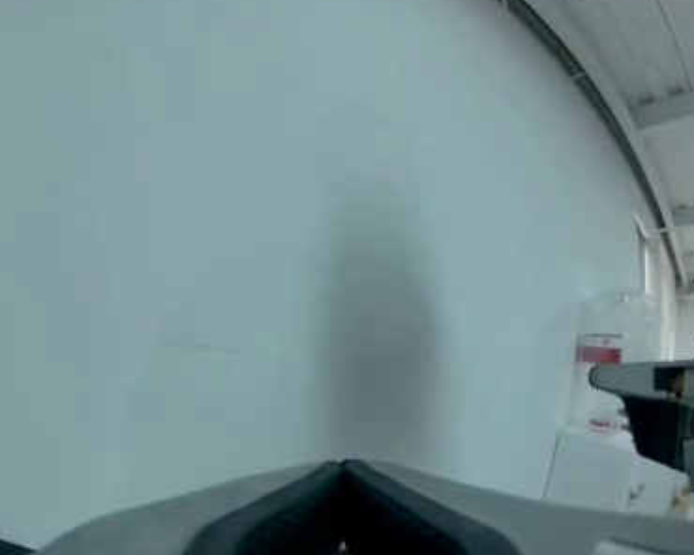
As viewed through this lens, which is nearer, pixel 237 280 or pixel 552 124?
pixel 237 280

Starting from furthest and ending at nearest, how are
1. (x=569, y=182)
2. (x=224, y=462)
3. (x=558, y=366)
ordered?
(x=569, y=182) > (x=558, y=366) > (x=224, y=462)

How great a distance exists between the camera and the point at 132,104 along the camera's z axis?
0.359 m

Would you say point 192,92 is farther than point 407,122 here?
No

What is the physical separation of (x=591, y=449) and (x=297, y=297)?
1.006 metres

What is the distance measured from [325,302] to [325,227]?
123 mm

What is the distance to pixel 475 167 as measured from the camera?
0.671 meters

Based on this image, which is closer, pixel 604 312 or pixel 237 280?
pixel 237 280

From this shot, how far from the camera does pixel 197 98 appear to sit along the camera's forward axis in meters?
0.405

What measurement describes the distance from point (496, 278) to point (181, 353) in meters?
0.671

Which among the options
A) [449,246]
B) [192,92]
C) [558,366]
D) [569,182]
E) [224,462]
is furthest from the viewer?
[569,182]

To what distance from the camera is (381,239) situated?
0.514 meters

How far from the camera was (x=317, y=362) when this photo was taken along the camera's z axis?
42.9cm

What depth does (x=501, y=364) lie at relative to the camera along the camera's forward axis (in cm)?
62.7

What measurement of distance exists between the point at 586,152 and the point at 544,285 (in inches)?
38.05

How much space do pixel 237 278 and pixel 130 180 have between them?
8.45 inches

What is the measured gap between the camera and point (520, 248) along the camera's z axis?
28.25 inches

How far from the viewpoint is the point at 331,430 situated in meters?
0.419

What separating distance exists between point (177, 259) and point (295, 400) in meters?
0.270

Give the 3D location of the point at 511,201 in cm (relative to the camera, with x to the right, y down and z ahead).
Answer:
(44.7, -22.1, 72.4)

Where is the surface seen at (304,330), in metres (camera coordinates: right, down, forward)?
(-0.065, 0.082, 0.428)

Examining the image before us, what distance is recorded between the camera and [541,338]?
28.53 inches

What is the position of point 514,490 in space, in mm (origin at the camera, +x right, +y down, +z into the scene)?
(508, 610, 618)
